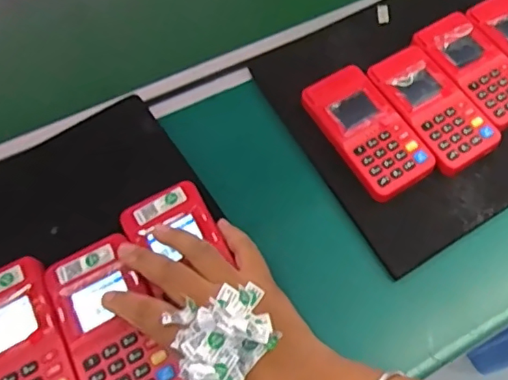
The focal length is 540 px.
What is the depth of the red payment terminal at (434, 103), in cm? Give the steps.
Opposite edges: (395, 53), (477, 160)
Real size ≈ 12.0 cm
Size in pixels = √((477 - 395)² + (160 - 53)²) = 135 px
Depth = focal length × real size / size in pixels = 540 × 12.0 / 135 = 48.0 cm
